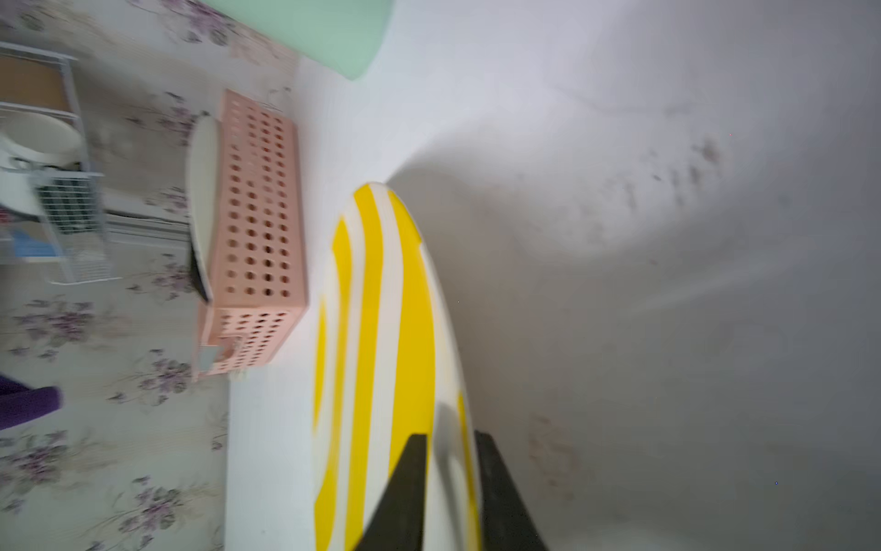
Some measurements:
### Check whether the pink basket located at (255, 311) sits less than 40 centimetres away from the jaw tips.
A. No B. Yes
B. Yes

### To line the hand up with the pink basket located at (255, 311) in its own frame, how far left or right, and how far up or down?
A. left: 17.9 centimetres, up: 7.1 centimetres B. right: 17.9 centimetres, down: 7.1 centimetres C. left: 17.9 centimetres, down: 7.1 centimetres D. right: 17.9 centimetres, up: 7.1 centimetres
C. left: 17.9 centimetres, down: 7.1 centimetres

